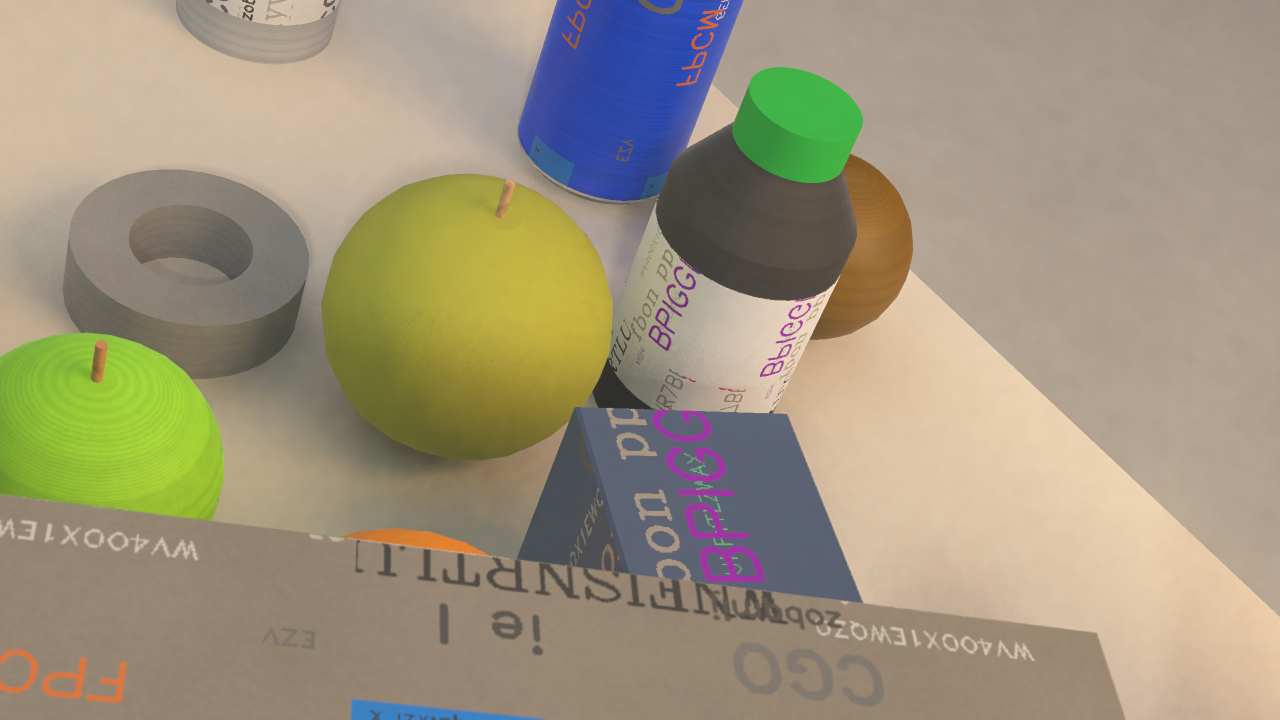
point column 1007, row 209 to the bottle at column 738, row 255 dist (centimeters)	141.8
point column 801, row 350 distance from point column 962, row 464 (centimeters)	7.7
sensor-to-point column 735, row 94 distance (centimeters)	183.3
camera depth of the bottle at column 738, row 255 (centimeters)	45.6
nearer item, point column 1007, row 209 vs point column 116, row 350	point column 116, row 350
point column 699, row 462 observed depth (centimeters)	40.5
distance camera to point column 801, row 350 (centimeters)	49.2
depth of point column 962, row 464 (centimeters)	53.9
